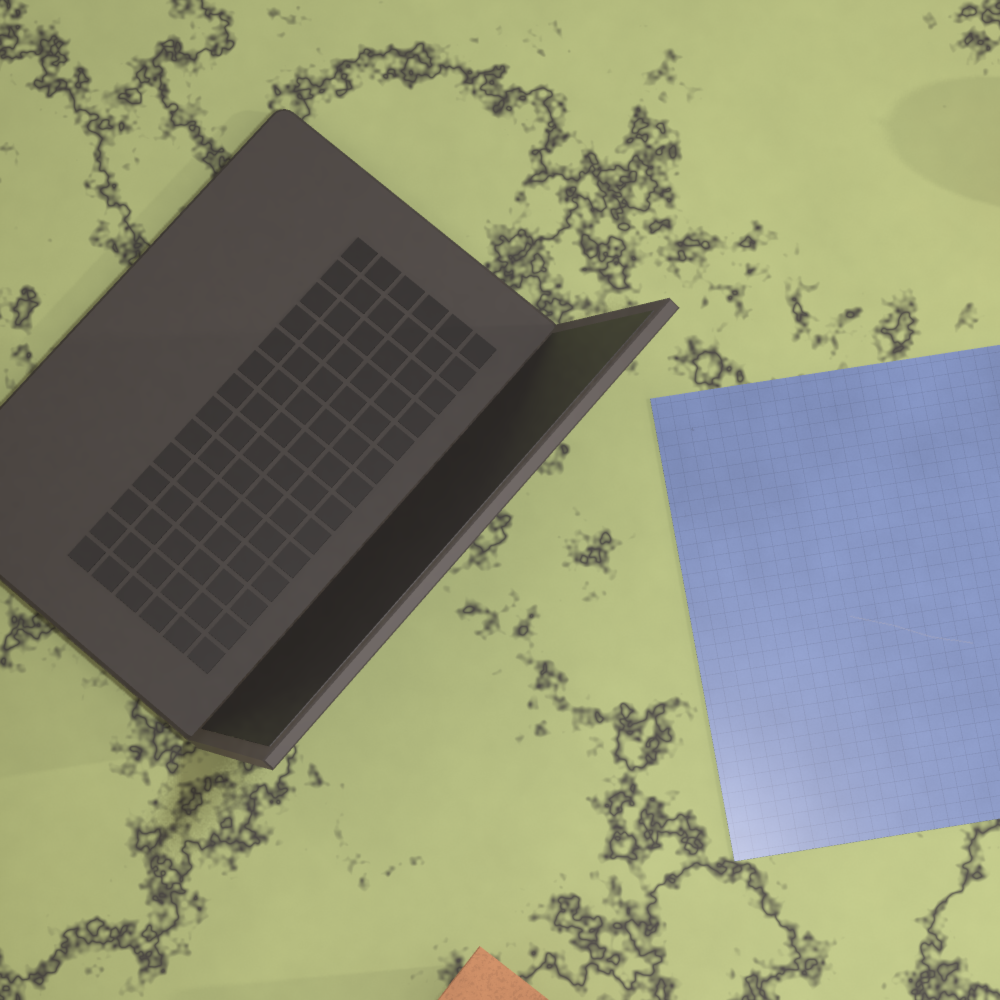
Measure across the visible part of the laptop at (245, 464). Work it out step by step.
Physical size ≈ 33.5 cm
Opposite edges: (82, 650), (446, 236)
Size in the image = √((446 - 82)² + (650 - 236)²) = 551 px
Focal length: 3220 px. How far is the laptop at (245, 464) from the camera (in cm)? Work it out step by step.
Distance from the camera = focal length × physical size / size in the image = 3220 × 33.5 / 551 = 195.8 cm
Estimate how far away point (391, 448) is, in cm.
193.1
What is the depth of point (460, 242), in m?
1.979
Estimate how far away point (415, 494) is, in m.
1.900
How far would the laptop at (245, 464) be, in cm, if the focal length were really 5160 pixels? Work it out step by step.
Distance from the camera = focal length × physical size / size in the image = 5160 × 33.5 / 551 = 313.7 cm
